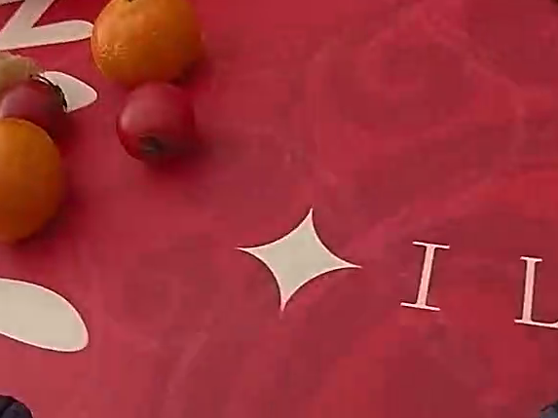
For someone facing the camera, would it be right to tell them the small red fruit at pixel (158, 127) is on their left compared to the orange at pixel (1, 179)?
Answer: yes
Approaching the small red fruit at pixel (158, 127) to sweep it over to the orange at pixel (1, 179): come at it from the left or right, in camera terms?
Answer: right
